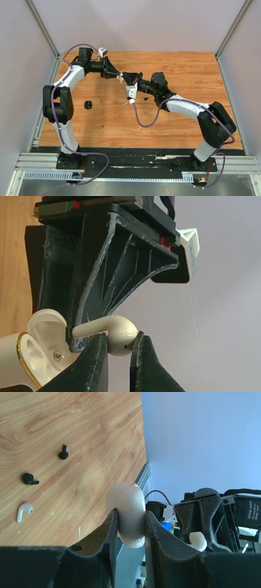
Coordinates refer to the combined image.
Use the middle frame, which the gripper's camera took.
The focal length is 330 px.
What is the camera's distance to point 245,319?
1.764ft

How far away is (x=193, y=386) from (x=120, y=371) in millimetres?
463

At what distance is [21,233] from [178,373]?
354 mm

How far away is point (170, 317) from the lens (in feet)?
1.92

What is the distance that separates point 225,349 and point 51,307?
1.308ft

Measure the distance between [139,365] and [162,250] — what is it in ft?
0.49

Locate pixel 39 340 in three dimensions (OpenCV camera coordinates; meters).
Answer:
(-0.051, 0.026, 0.184)

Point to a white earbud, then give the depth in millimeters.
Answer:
(108,328), 145 millimeters

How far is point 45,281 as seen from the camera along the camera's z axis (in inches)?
8.03

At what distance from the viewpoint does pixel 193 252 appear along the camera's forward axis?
11.86 inches

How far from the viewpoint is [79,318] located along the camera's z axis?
0.19 metres

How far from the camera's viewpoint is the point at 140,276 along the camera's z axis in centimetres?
23.6

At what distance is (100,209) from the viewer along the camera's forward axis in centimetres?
19.1

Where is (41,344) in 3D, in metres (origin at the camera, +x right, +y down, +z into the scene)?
(-0.050, 0.029, 0.184)

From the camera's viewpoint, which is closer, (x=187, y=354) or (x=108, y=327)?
(x=108, y=327)

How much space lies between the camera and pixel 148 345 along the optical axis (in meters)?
0.13

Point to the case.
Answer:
[15,358]

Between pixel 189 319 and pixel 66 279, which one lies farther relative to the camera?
pixel 189 319

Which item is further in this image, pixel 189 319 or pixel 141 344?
pixel 189 319
